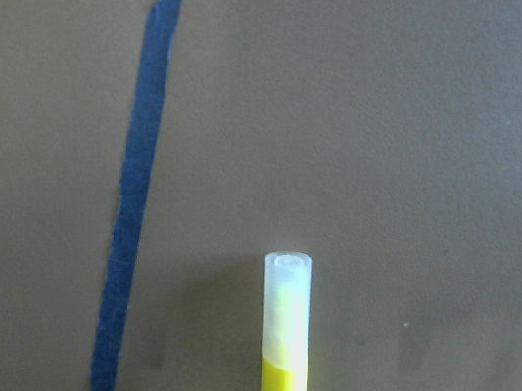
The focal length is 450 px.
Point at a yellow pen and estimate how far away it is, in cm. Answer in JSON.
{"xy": [289, 270], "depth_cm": 14.9}
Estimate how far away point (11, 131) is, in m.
0.153
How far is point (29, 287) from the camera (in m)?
0.164
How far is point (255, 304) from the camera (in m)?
0.162
